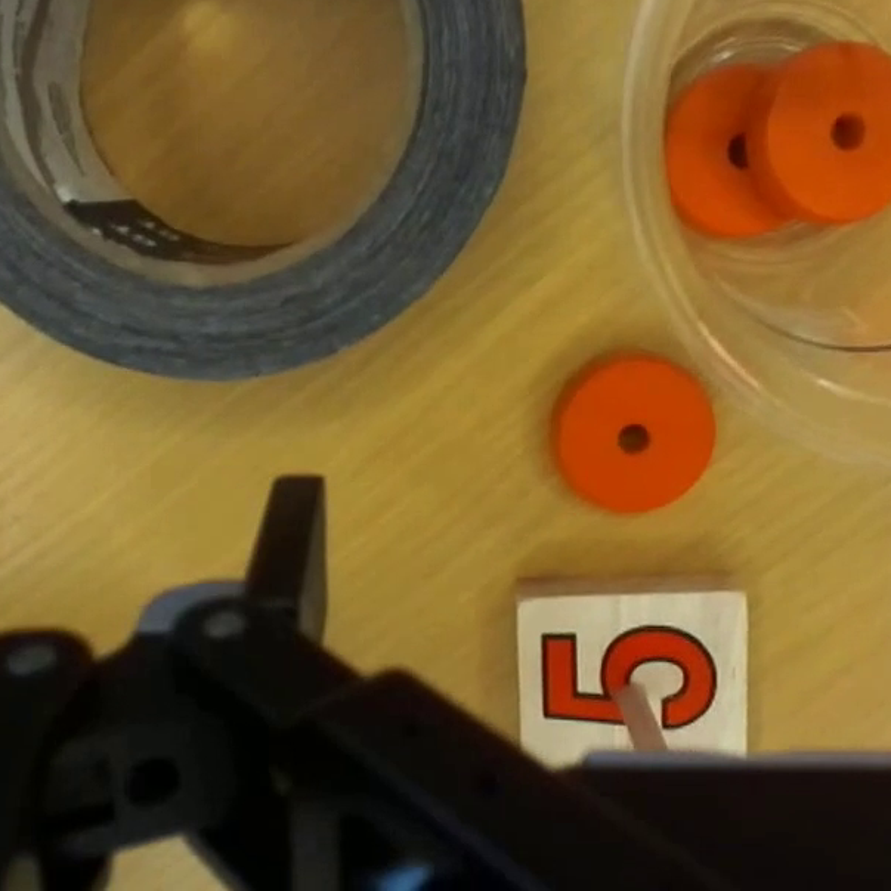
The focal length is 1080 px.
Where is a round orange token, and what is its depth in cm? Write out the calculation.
Location: (723, 206)
Opposite edges: (708, 72), (733, 237)
Size in pixels = √((733 − 708)² + (237 − 72)²) = 167 px
True size ≈ 3.7 cm
Distance = focal length × true size / size in pixels = 1080 × 3.7 / 167 = 23.9 cm
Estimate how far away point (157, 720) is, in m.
0.111
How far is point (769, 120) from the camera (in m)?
0.219
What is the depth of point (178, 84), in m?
0.245
